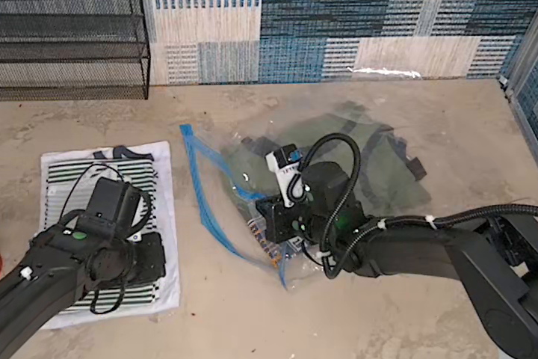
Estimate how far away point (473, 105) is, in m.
1.203
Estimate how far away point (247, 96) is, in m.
1.228
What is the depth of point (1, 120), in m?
1.184
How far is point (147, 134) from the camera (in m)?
1.164
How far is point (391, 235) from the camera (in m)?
0.684
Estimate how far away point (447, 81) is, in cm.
125.8
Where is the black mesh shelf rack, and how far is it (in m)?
(28, 15), 1.122 m
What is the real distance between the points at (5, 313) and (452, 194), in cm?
82.5
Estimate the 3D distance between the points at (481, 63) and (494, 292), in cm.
84.6
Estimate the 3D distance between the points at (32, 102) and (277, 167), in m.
0.606
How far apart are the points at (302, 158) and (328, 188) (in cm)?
11.8
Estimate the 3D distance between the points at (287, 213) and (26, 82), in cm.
69.1
